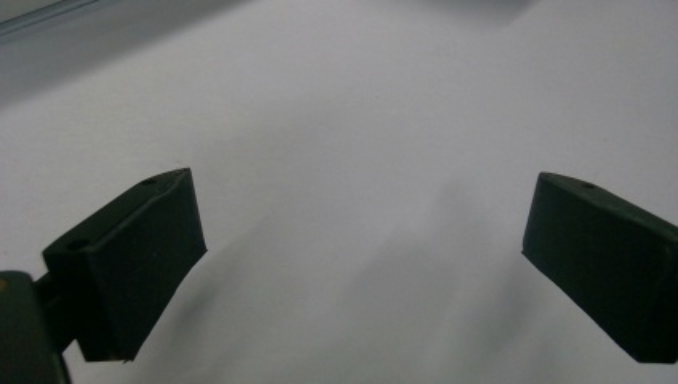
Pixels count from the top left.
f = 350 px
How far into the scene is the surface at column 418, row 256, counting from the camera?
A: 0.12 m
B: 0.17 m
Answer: A
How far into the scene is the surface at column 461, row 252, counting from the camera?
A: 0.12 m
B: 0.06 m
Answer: A
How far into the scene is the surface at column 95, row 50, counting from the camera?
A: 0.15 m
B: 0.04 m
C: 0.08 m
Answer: A
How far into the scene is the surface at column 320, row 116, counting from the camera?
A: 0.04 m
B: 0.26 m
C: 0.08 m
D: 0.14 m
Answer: D
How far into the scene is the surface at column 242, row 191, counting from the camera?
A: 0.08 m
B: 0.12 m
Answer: B
